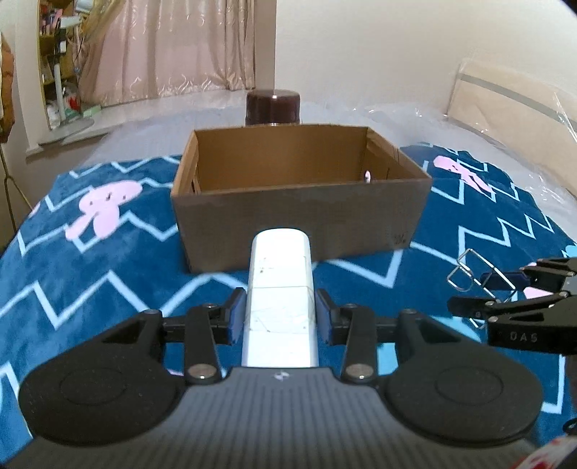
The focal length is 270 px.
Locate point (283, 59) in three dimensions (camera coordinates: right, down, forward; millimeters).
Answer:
(10, -828, 1135)

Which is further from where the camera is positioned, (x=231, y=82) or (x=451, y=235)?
(x=231, y=82)

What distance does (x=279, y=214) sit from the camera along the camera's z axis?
304 millimetres

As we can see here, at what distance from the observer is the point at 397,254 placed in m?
0.383

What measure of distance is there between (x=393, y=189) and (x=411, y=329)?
267mm

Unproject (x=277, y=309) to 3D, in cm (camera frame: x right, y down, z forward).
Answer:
(-0.2, 4.2, 13.5)

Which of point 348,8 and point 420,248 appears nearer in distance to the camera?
point 420,248

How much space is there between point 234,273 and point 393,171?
298mm

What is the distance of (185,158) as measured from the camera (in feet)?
1.114

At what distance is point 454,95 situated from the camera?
4.514 ft

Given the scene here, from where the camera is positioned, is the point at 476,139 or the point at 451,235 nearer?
the point at 451,235

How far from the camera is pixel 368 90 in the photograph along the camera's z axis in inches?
51.59

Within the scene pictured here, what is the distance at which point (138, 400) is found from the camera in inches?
1.76

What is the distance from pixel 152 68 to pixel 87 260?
5.995 feet

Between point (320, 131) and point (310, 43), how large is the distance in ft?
3.224

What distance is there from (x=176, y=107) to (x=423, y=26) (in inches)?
60.87

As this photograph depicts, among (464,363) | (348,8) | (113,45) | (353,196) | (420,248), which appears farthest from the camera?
(113,45)

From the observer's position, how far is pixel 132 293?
297mm

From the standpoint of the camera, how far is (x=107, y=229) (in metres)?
0.396

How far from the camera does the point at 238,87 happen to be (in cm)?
173.9

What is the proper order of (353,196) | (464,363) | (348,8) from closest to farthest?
(464,363), (353,196), (348,8)

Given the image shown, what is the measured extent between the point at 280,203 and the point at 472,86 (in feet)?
5.786

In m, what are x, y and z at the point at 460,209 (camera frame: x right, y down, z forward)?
(0.383, -0.040, 0.483)
